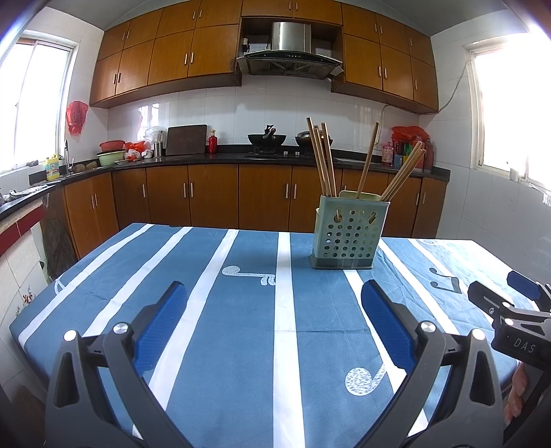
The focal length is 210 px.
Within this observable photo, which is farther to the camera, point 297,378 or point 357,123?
point 357,123

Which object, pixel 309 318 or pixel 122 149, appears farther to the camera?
pixel 122 149

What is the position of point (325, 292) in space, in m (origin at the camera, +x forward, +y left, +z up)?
(0.331, -0.083, -0.111)

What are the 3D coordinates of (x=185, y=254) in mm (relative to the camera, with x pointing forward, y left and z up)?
(420, 191, -62)

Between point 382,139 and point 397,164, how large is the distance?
12.69 inches

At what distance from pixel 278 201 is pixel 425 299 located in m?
1.32

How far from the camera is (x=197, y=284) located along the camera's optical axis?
331mm

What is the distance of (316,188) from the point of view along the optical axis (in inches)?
60.07

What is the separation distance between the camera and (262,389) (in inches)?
6.60

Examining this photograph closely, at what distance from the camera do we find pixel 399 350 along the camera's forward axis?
0.200 feet

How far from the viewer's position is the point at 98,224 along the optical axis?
1.25m

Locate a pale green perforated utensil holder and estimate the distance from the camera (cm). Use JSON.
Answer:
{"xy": [348, 234], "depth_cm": 37.5}

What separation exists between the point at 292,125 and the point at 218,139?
73.3 cm

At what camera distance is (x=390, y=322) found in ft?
0.24

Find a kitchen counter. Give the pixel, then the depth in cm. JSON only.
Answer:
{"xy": [220, 159], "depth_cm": 142.9}

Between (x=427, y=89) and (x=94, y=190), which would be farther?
(x=427, y=89)

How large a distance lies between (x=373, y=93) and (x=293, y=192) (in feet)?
4.17

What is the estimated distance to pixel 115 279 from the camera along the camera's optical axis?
0.988ft

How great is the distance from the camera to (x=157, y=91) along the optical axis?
5.068ft
